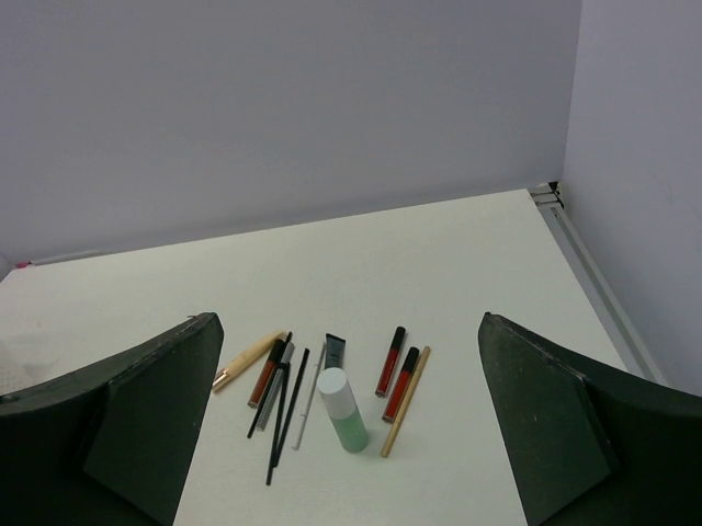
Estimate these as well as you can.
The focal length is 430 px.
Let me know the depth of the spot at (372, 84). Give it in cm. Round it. 69 centimeters.
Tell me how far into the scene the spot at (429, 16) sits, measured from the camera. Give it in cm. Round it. Roughly 63 centimeters.
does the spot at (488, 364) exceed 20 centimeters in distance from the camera nope
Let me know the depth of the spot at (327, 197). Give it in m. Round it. Approximately 0.84 meters.
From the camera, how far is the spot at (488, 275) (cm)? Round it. That's 63 centimeters.
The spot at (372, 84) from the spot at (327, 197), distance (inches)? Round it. I'd say 9 inches.
